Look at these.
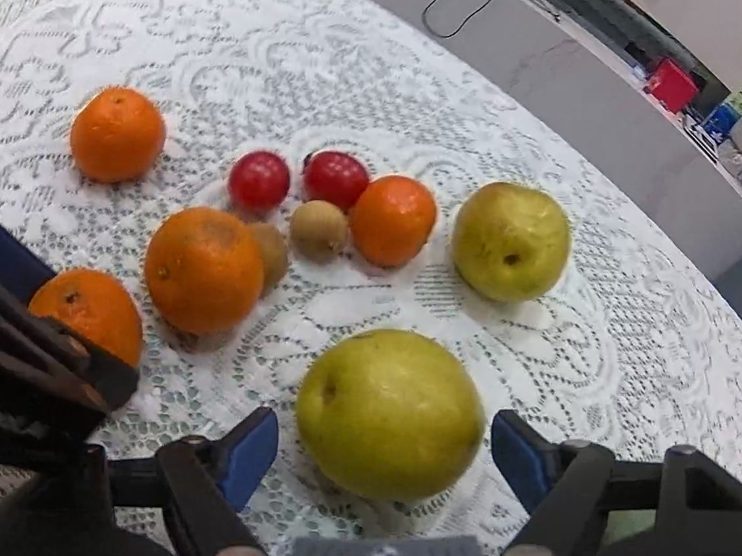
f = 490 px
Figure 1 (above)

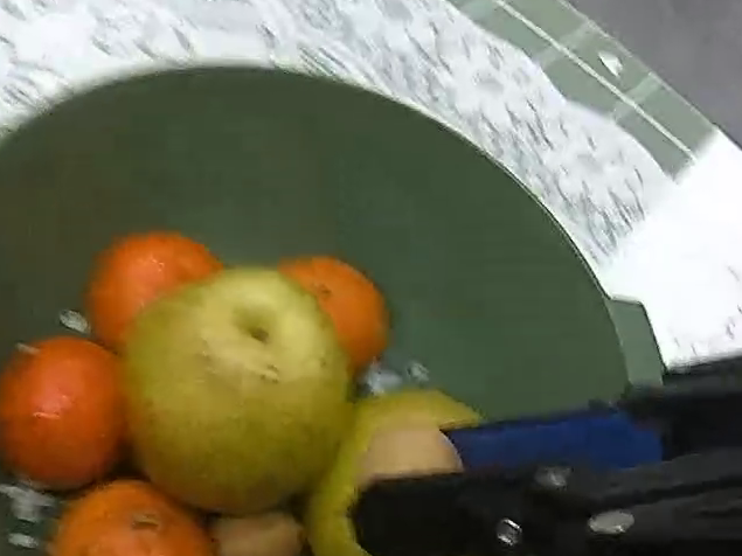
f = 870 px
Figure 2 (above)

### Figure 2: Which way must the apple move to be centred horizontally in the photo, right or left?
right

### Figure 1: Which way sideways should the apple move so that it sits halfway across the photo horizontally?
left

